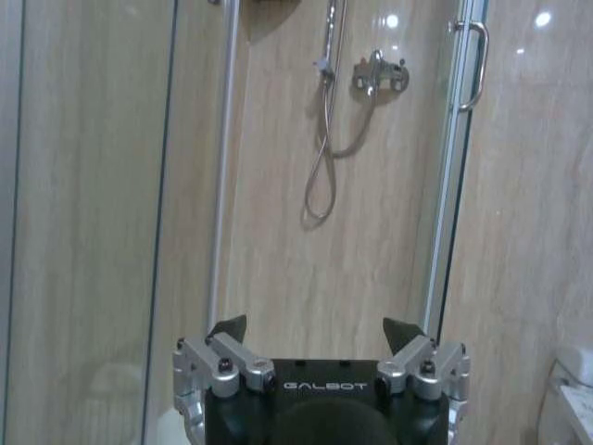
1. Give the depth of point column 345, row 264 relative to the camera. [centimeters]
The range from the camera to point column 345, row 264 is 118.7cm.
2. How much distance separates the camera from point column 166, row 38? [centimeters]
From the lens, point column 166, row 38 is about 81.3cm away.
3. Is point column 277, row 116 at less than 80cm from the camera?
No
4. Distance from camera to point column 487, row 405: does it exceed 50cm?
Yes
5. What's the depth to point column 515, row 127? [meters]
From where the picture was taken, point column 515, row 127 is about 1.020m away.
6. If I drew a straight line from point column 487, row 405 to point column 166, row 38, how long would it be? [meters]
The 3D distance between point column 487, row 405 and point column 166, row 38 comes to 1.349m.
